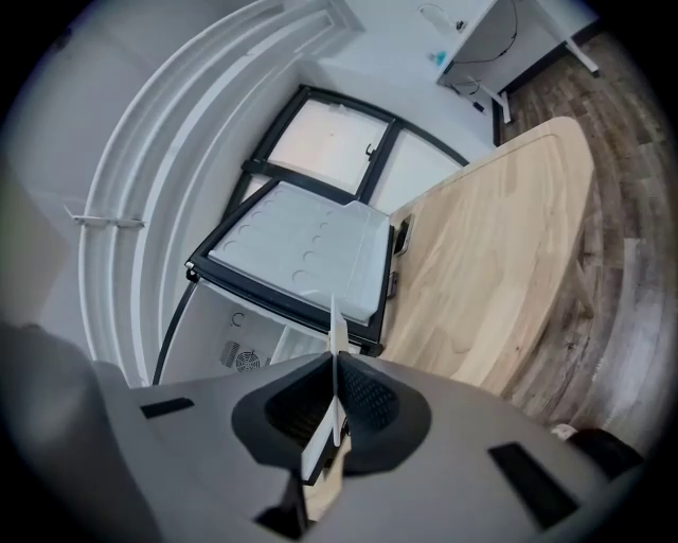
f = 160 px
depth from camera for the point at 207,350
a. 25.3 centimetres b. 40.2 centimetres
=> b.
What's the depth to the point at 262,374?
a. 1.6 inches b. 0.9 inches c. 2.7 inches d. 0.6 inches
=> c.
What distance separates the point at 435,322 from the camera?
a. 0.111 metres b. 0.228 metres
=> b.
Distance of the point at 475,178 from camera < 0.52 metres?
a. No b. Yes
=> b.
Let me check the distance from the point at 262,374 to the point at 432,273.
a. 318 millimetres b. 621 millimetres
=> a.
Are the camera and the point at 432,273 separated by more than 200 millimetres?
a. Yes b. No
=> a.
